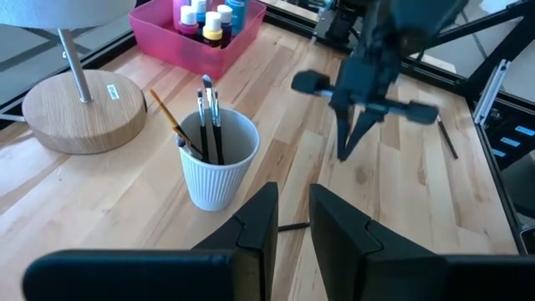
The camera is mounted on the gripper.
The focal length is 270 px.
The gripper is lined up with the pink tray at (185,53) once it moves 0.161m to the left and 0.058m up.
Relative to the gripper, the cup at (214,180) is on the left.
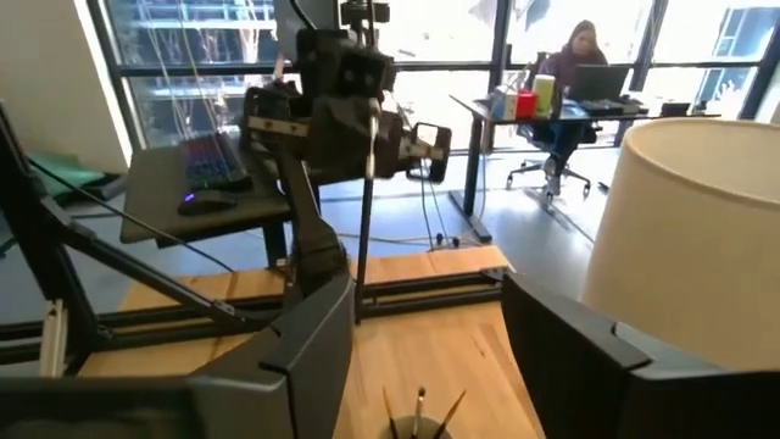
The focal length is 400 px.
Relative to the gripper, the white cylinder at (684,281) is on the right.
